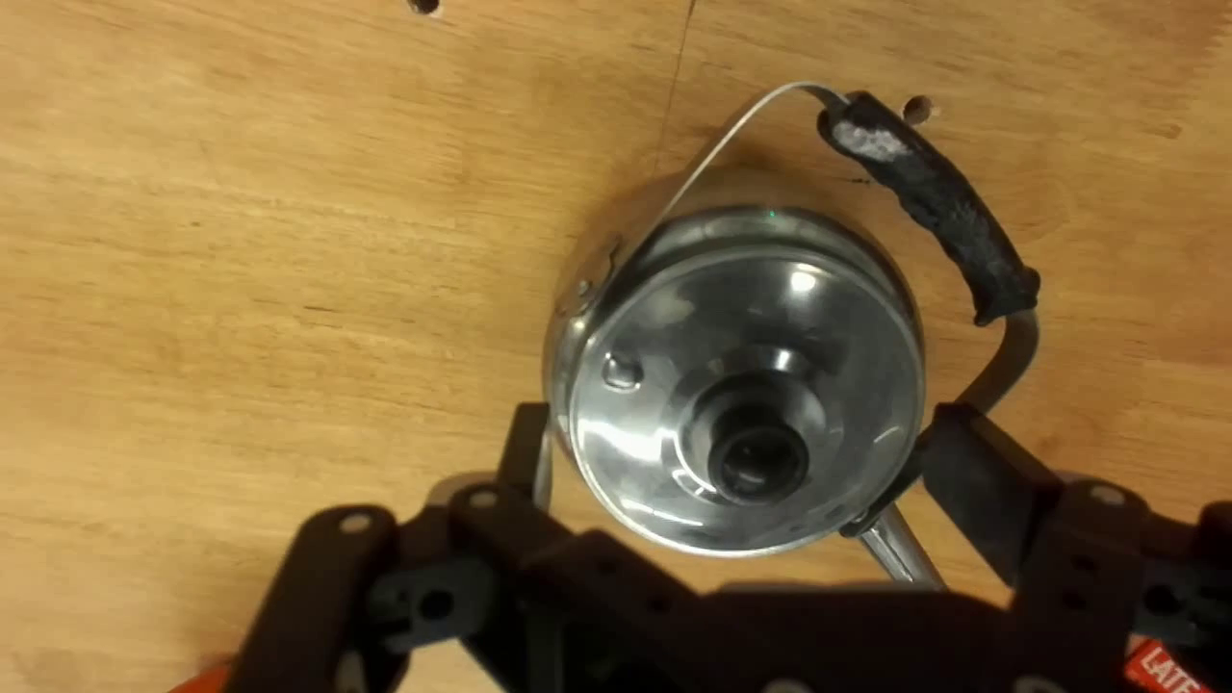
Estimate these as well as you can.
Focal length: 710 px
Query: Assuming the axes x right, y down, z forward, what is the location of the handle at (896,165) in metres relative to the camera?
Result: 0.069, -0.045, 0.173
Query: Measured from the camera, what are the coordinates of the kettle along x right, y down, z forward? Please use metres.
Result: 0.029, 0.000, 0.178
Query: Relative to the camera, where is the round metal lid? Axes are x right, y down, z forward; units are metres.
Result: 0.032, 0.012, 0.175
